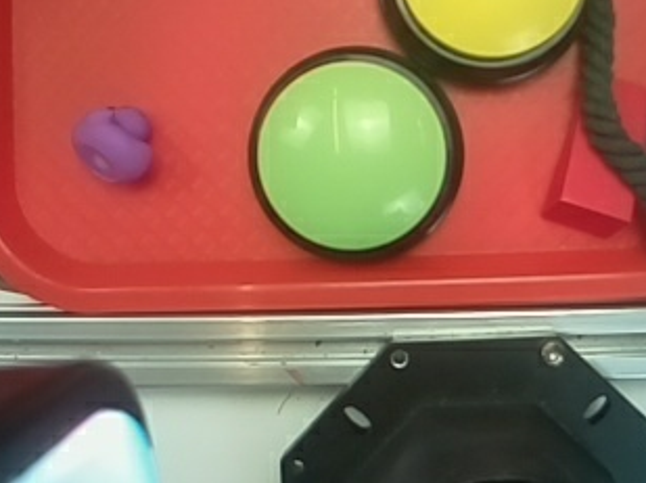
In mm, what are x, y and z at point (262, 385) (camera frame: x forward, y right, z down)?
(301, -25, 60)

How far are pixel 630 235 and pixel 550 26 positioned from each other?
0.094 metres

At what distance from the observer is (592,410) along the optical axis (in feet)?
0.865

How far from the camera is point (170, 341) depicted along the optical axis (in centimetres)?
30.4

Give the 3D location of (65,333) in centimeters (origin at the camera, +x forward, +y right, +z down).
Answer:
(31.2, -10.9, 3.9)

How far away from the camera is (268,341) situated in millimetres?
299

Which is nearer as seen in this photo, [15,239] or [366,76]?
[366,76]

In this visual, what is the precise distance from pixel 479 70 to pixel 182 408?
18.6 cm

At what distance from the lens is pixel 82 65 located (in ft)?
0.981

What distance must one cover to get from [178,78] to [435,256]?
131 millimetres

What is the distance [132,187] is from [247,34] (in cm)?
8.0

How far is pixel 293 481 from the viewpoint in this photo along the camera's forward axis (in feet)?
0.941

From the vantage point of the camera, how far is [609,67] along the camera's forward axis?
25.8cm

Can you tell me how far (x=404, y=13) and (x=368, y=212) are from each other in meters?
0.076

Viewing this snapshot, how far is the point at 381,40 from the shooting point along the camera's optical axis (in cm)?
28.2

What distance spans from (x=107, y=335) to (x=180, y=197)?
0.066m

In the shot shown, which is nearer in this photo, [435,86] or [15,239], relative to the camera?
[435,86]

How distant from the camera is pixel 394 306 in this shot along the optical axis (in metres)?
0.286

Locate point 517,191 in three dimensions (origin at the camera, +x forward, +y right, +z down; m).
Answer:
(0.280, 0.080, -0.020)

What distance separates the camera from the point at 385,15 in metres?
0.272

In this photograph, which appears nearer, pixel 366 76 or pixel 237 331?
pixel 366 76
